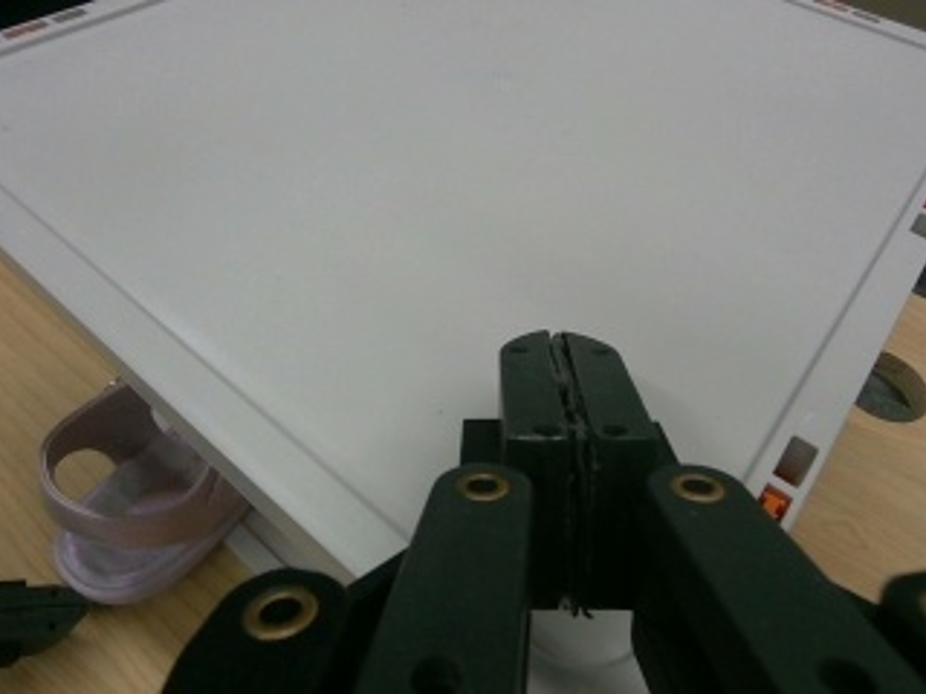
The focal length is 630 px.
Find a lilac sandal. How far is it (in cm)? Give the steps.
Location: (157, 513)
Endpoints: (50, 436), (185, 571)
Span in pixels = √((185 - 50)² + (571 - 436)²) = 191 px
Actual span ≈ 7.0 cm
Distance from the camera = focal length · actual span / span in pixels = 630 · 7.0 / 191 = 23.1 cm
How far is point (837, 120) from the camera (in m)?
0.180
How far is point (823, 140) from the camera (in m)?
0.173
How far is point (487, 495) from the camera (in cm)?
6.8
